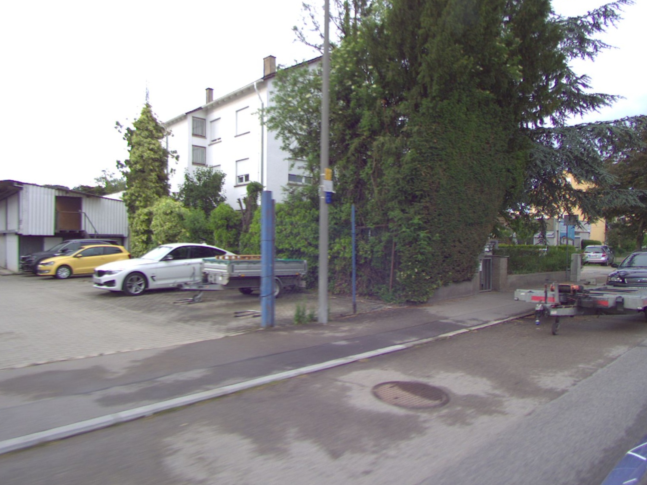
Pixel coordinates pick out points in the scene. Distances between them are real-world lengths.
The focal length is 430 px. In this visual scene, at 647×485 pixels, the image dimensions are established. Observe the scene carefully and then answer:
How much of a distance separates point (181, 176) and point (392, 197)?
63.1 feet

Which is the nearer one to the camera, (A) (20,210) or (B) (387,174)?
(B) (387,174)

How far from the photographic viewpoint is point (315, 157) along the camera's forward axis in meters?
12.5

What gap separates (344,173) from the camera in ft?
40.6

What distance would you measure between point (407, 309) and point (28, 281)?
609 inches

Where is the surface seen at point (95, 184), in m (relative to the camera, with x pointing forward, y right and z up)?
(45.84, -25.22, 6.16)

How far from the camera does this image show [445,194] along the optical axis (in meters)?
10.2

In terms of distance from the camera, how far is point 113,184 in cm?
4045

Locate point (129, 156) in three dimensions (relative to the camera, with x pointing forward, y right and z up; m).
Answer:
(22.45, -10.47, 4.46)

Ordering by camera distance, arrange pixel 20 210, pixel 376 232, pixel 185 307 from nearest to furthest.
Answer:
pixel 185 307 → pixel 376 232 → pixel 20 210

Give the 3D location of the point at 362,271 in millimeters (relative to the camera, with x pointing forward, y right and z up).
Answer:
(12100, 1080, -800)

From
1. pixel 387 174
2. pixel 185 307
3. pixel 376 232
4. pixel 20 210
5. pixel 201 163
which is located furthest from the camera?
pixel 201 163

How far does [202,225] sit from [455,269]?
37.5 ft

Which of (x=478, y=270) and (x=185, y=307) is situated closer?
(x=185, y=307)

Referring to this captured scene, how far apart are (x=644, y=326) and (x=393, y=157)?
5.82 m

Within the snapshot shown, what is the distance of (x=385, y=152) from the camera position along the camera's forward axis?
1066 cm

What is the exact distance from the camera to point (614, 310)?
8.38 metres

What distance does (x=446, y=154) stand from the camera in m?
9.99

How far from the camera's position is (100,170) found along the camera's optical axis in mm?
42310

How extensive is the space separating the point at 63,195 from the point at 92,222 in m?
2.07

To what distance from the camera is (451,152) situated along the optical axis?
1009 centimetres

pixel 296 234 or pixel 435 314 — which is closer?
pixel 435 314

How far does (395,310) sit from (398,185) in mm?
2813
